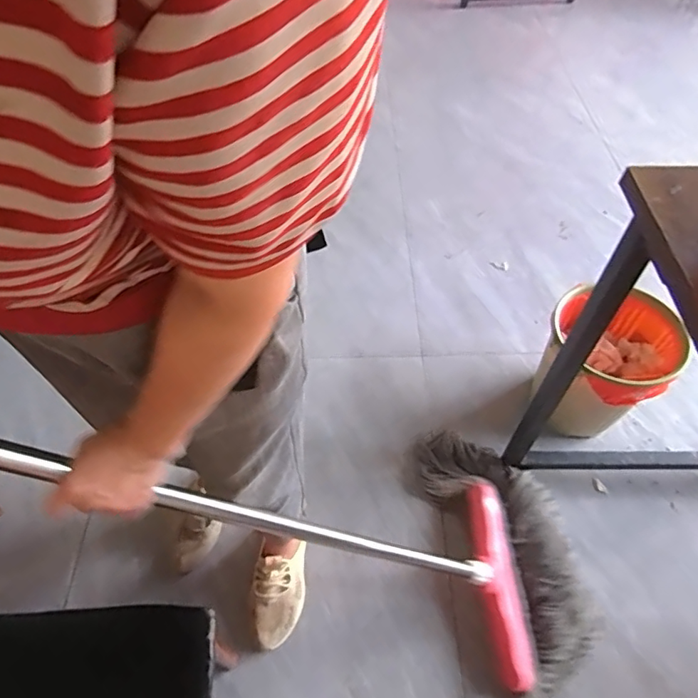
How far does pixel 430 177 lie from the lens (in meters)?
1.75

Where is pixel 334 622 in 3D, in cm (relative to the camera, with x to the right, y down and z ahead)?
(-2.8, 51.8, 96.9)

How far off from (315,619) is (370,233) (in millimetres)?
1108

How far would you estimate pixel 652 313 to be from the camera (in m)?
1.07

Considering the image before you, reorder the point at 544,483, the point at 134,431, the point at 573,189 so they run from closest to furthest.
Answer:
the point at 134,431 < the point at 544,483 < the point at 573,189

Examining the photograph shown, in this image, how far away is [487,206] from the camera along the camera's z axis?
1691 mm

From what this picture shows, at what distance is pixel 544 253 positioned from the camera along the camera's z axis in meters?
1.54

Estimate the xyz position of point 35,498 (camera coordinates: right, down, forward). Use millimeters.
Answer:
(-722, 344, 1163)

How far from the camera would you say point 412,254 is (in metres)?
1.56

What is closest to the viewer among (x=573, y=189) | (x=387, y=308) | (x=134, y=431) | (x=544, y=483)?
(x=134, y=431)

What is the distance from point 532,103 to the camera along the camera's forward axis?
2029mm

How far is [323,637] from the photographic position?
95.6 centimetres

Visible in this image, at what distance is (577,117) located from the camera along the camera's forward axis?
6.592ft

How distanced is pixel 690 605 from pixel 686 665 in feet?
0.38

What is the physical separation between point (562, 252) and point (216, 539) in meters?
1.24

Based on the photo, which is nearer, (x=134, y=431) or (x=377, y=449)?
(x=134, y=431)

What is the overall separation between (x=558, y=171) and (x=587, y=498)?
3.913 feet

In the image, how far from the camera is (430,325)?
4.581ft

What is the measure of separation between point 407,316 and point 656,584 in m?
0.82

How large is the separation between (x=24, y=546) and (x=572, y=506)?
1206 mm

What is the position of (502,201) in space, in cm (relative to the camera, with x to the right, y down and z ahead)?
(50.6, -48.9, 169.5)

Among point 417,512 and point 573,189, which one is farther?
point 573,189

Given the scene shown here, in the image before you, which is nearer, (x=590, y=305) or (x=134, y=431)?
(x=134, y=431)
